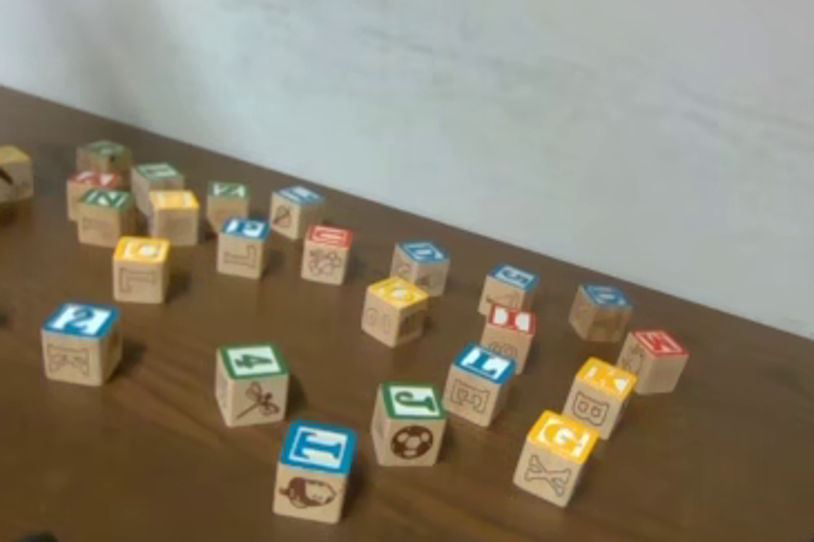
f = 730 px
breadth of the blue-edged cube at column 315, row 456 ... 0.03 m.
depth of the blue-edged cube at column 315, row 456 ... 0.32 m.
